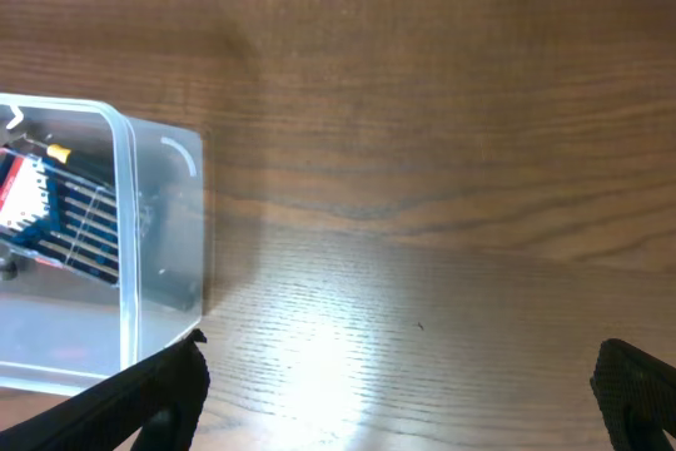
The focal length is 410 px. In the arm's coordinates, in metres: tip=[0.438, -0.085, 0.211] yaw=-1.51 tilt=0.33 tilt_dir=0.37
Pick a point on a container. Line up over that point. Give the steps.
Container: pixel (88, 321)
Where the gripper would land: (427, 235)
Error right in the image ~ -0.304 m
Error up in the image ~ -0.088 m
Image right, in the arm's axes = (cos(yaw), sin(yaw)) = (cos(-1.51), sin(-1.51)) = (0.061, -0.998)
Image up, in the arm's axes = (-sin(yaw), cos(yaw)) = (0.998, 0.061)
Move = error right * image right + error up * image up = -0.304 * (0.061, -0.998) + (-0.088) * (0.998, 0.061) = (-0.106, 0.298) m
Goal = tip + move = (0.438, -0.085) + (-0.106, 0.298) = (0.332, 0.213) m
Length of the move = sqrt((-0.106)**2 + 0.298**2) = 0.316 m
Lined up before moving (within 0.02 m)? 0.316 >= 0.02, so no
